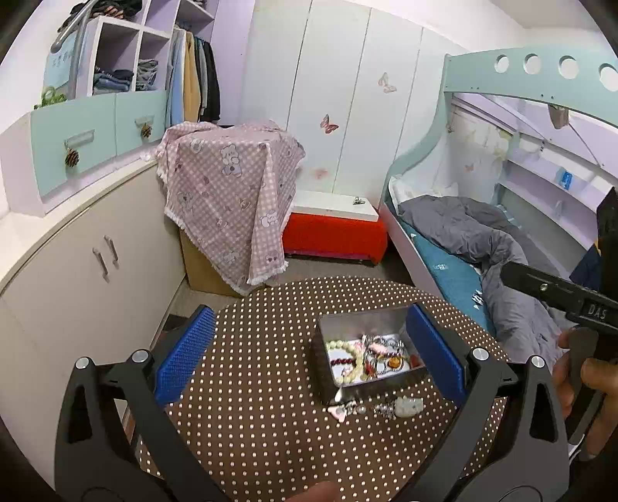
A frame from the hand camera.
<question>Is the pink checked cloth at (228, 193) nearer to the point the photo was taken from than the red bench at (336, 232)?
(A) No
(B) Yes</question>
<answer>B</answer>
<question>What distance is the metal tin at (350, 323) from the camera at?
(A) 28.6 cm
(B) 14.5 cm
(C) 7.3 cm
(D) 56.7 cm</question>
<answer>A</answer>
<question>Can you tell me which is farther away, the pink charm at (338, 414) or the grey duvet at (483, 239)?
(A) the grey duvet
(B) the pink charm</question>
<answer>A</answer>
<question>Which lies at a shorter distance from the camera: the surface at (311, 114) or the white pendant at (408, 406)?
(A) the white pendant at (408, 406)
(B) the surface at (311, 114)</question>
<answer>A</answer>
